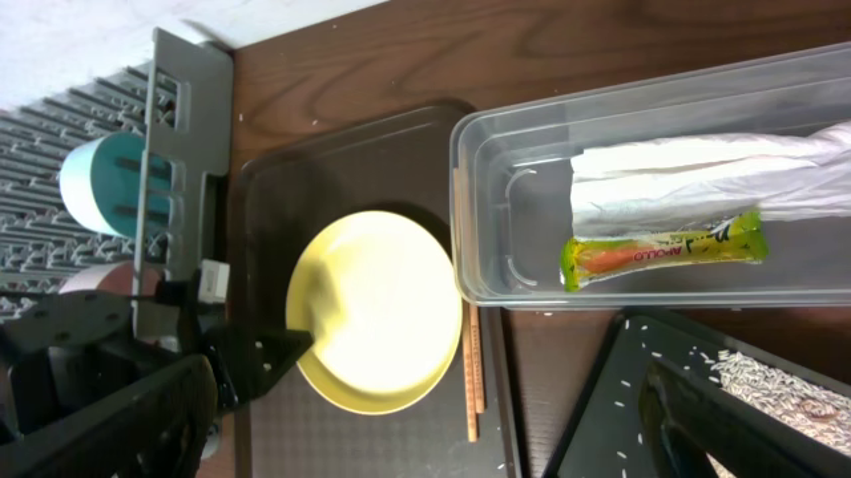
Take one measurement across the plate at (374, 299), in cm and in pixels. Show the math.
True span: about 18.6 cm
Opposite edges: (348, 217), (400, 408)
Apparent span = sqrt((400 - 348)^2 + (408 - 217)^2) = 198 px
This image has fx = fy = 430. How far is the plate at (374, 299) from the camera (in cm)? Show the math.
Depth = focal length * true span / apparent span = 430 * 18.6 / 198 = 40.4 cm
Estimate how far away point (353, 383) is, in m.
0.415
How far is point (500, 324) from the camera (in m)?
0.370
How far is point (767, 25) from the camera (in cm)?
32.6
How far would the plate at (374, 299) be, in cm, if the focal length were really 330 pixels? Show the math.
Depth = focal length * true span / apparent span = 330 * 18.6 / 198 = 31.0 cm
